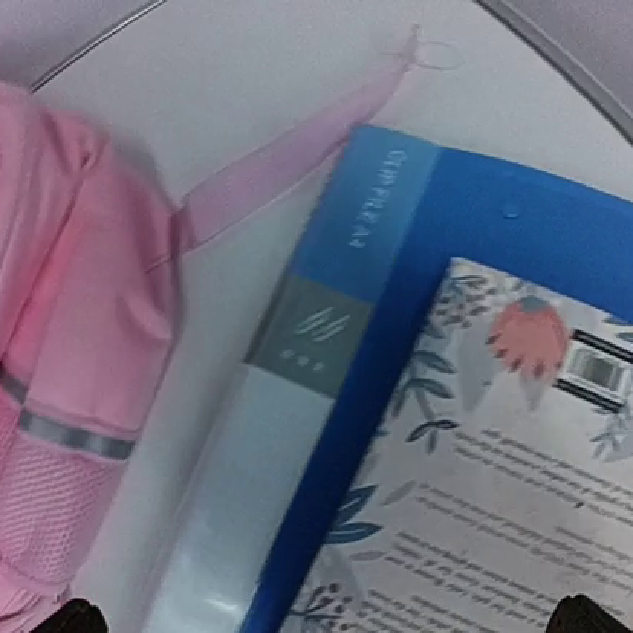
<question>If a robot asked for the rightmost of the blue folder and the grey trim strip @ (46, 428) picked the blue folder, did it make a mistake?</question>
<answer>No.</answer>
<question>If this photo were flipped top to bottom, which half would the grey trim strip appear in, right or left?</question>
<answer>Left.</answer>
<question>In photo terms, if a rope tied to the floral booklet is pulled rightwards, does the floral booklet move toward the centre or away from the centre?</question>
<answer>Away from the centre.</answer>
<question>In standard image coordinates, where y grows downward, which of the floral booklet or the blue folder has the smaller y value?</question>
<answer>The blue folder.</answer>
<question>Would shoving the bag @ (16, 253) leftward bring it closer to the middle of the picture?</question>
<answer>No.</answer>
